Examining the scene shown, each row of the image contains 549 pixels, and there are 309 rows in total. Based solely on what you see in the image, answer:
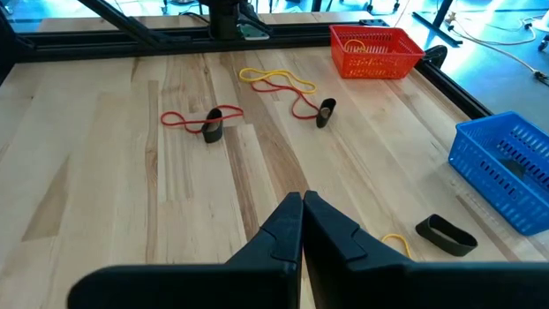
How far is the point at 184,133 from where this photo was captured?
0.396m

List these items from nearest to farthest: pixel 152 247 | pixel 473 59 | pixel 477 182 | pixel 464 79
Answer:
pixel 152 247
pixel 477 182
pixel 464 79
pixel 473 59

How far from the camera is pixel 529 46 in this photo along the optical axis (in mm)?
2806

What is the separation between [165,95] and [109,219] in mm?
220

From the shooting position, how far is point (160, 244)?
0.934ft

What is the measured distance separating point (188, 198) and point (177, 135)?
0.350 feet

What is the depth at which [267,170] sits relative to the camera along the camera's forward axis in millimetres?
363

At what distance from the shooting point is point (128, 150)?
0.366 m

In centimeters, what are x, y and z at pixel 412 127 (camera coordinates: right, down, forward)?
(21.6, -4.2, 44.5)

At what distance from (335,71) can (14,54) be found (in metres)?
0.551

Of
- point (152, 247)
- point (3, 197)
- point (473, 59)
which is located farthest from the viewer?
point (473, 59)

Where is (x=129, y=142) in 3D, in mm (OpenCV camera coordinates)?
(-190, -16, 376)

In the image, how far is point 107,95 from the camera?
0.441 meters

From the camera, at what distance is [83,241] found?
0.921 feet

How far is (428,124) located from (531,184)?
0.153 metres

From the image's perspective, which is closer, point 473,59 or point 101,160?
point 101,160

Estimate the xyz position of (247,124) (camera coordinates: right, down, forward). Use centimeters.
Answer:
(-3.9, -4.3, 41.8)

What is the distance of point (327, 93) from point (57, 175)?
0.400 meters

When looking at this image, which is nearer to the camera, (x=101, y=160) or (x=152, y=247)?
(x=152, y=247)

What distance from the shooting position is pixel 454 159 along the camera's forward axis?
0.383m

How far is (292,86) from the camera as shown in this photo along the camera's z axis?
0.499 m

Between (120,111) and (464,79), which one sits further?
(464,79)

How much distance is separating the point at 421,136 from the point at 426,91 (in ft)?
0.453
